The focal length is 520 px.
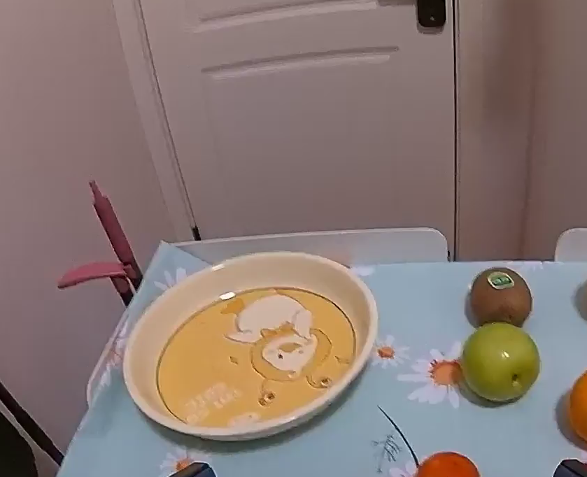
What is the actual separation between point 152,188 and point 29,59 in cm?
60.0

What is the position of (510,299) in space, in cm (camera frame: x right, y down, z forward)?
(16.6, 4.4, 37.6)

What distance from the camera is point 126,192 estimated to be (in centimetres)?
133.2

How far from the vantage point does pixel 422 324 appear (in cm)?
41.6

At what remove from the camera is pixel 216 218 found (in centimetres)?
156.3

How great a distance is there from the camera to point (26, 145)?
3.081 ft

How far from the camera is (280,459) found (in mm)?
329

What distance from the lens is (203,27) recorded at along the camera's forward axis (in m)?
1.26

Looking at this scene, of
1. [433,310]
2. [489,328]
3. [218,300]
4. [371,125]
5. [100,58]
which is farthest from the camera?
[371,125]

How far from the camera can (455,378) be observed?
1.182 ft

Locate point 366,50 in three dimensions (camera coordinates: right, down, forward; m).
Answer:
(0.161, -0.470, 1.228)

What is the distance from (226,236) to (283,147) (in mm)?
347

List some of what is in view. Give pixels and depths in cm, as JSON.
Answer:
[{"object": "kiwi", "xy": [500, 296], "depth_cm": 38.0}, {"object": "pink rack", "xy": [115, 232], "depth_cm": 64.2}, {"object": "cream plate", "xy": [148, 385], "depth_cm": 38.8}]

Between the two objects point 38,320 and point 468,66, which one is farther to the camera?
point 468,66

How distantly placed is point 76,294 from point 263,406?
0.86 m

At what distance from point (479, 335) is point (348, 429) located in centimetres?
11.1

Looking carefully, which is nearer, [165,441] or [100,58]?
[165,441]

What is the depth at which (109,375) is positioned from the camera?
0.38 meters
